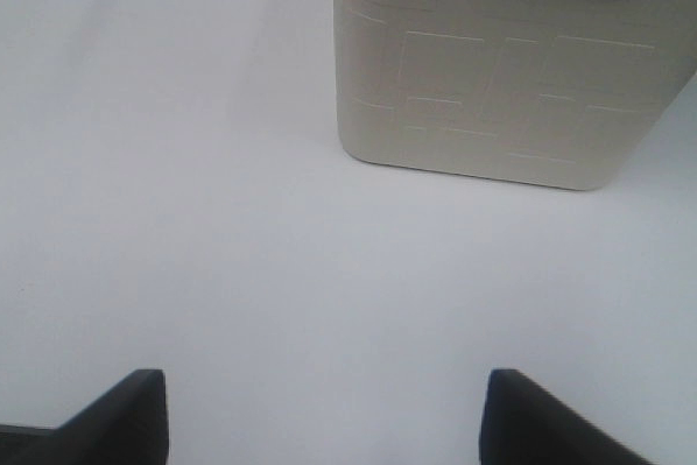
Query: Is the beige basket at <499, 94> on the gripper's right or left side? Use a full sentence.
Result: To bring the tool in line with the beige basket at <499, 94>, nudge it right.
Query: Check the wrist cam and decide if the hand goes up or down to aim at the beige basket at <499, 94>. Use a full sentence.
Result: For pointing at the beige basket at <499, 94>, the required shift in the wrist image is up.
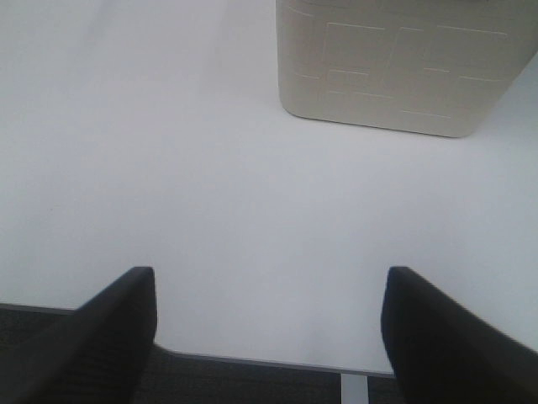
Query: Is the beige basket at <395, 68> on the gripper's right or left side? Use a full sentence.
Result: To bring the tool in line with the beige basket at <395, 68>, nudge it right.
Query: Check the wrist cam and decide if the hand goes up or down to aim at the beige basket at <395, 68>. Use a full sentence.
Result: For pointing at the beige basket at <395, 68>, the required shift in the wrist image is up.
